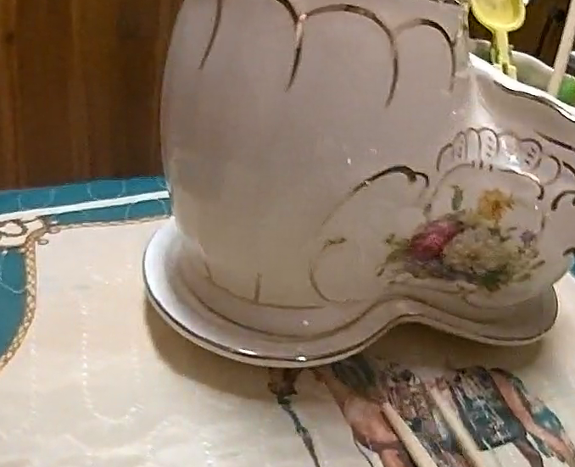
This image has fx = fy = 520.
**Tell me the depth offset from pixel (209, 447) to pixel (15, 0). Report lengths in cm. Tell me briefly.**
65.5 centimeters behind.

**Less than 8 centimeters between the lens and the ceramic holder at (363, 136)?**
No.

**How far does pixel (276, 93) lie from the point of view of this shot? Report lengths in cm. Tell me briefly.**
Depth: 12.4 centimeters.

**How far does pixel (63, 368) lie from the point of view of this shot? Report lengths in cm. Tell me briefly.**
Close to 16.8 centimeters.

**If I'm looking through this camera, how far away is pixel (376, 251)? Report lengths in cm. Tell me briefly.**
Its depth is about 15.6 centimeters.

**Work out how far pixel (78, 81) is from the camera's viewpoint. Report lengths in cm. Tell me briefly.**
Pixel (78, 81) sits about 94.2 centimeters away.

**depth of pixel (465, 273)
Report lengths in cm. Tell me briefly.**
I'd estimate 18.5 centimeters.

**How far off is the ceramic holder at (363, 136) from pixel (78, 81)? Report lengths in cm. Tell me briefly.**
It's about 95.9 centimeters.

